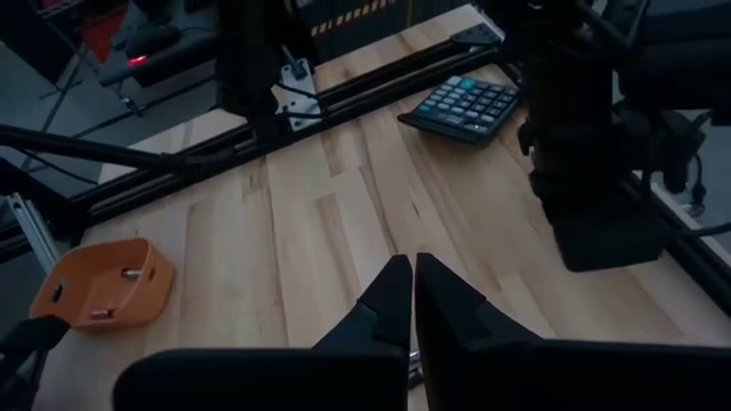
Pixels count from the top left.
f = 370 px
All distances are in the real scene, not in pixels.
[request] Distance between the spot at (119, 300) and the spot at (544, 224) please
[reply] 54.7 cm
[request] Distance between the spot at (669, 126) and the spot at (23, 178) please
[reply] 76.2 cm
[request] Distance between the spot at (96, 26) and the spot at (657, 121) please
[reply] 271.7 cm
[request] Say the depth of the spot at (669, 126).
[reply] 26.2 cm
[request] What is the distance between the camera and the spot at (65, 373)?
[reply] 46.0 cm
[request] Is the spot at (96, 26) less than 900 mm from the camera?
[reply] No
